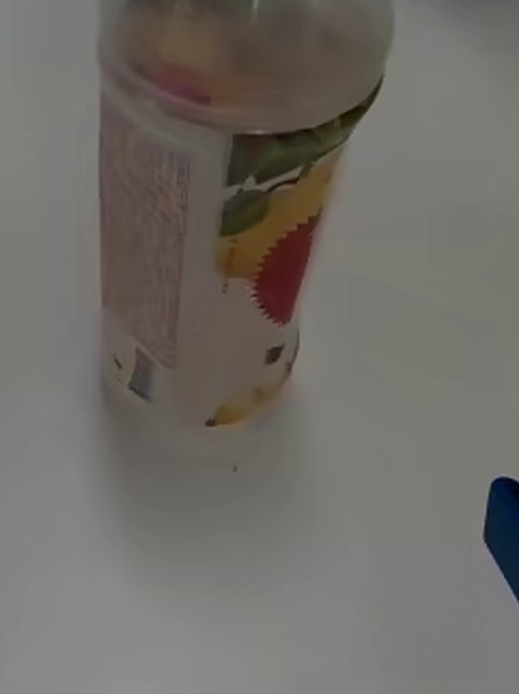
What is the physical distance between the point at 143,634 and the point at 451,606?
9.5 cm

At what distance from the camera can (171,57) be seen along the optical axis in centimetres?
16.6

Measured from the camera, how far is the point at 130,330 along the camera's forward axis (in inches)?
9.87

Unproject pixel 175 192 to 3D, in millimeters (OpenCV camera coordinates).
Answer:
(-19, -36, 193)

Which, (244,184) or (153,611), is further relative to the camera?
(153,611)

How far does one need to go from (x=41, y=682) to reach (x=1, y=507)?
0.179 feet

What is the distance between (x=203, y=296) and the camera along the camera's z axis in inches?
8.77

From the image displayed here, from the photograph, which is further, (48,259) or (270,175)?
(48,259)

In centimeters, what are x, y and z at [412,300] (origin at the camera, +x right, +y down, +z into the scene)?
(5.9, -1.9, 34.1)

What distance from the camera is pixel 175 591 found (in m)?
0.26

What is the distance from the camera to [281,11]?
0.16 meters

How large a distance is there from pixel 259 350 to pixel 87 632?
3.81 inches

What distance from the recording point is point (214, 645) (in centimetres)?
25.6

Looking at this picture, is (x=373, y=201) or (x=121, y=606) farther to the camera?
(x=373, y=201)

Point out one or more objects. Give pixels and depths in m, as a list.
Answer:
- plastic bottle (244, 95): 0.169 m

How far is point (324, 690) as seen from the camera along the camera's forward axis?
254 mm

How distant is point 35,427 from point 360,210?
0.17m

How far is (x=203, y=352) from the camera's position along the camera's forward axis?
0.803ft
